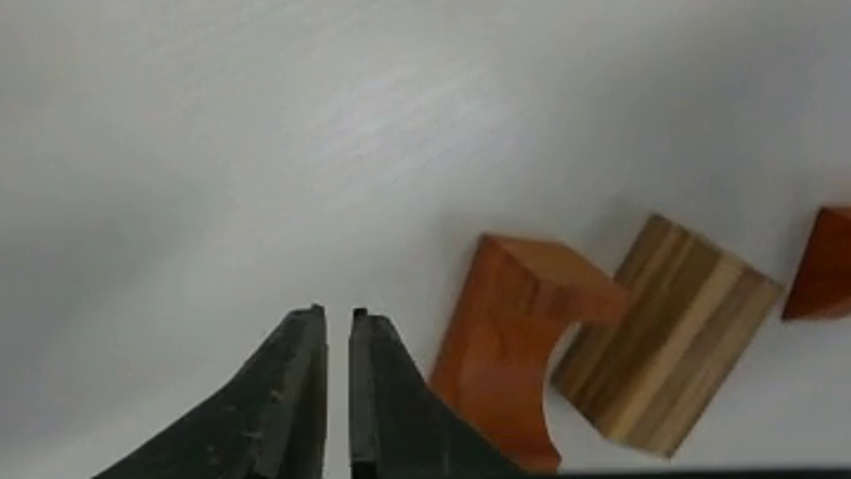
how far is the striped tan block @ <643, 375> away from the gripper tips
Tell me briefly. The striped tan block @ <643, 375> is 0.131 meters away.
